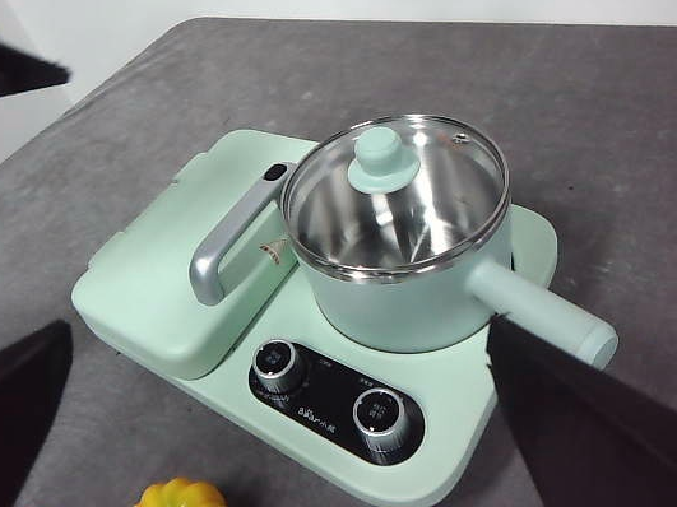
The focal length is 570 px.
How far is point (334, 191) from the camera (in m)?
0.44
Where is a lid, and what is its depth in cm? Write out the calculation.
Pixel: (398, 194)
Edges: (288, 230), (505, 162)
Apparent size = sqrt((505 - 288)^2 + (230 - 162)^2) = 227 px
Actual size: about 15.4 cm
Distance from the camera = focal length * actual size / apparent size = 570 * 15.4 / 227 = 38.7 cm
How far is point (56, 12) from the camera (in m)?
1.41
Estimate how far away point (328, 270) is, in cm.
37.0
